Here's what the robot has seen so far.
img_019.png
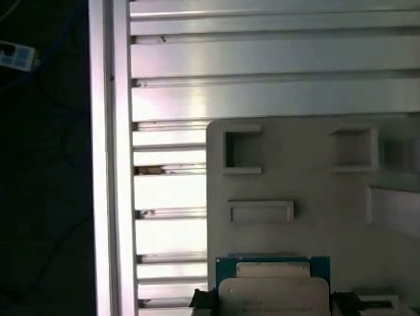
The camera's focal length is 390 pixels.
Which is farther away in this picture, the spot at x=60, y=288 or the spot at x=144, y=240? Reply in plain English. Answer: The spot at x=60, y=288 is further away.
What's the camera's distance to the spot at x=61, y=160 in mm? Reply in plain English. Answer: Approximately 1221 mm.
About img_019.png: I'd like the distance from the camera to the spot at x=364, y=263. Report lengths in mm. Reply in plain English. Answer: Depth: 333 mm.
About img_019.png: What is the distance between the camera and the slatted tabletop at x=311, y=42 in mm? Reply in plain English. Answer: 349 mm or so.
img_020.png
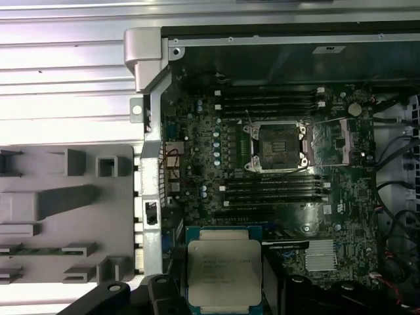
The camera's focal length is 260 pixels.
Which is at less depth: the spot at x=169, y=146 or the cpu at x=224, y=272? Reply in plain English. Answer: The nearer one is the cpu at x=224, y=272.
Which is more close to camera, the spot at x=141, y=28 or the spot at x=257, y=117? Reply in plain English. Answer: That would be the spot at x=141, y=28.
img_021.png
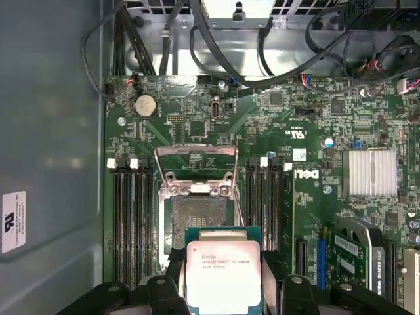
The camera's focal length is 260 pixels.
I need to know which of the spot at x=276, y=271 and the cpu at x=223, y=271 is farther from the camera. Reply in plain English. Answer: It would be the cpu at x=223, y=271.
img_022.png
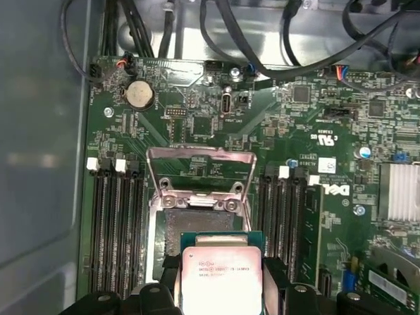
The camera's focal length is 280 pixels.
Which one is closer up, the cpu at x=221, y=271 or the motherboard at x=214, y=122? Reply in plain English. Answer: I'd say the cpu.
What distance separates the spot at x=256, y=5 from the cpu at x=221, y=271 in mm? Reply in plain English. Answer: That's roughly 207 mm.
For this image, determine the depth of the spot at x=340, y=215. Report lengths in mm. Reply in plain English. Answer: Estimated at 213 mm.
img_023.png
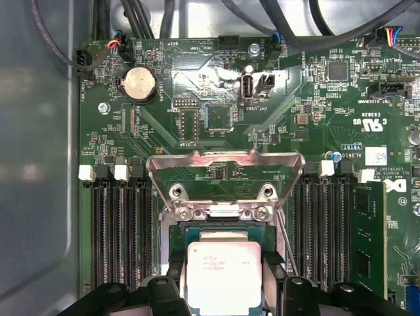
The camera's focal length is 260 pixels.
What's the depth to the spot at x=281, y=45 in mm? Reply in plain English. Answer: 150 mm.
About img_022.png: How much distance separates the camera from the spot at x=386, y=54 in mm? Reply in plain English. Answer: Roughly 215 mm.
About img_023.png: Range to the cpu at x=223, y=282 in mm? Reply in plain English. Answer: Roughly 144 mm.
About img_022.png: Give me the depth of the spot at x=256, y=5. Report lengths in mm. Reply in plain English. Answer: 231 mm, roughly.
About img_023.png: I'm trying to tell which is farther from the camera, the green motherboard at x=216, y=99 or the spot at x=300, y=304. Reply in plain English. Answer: The green motherboard at x=216, y=99 is further away.
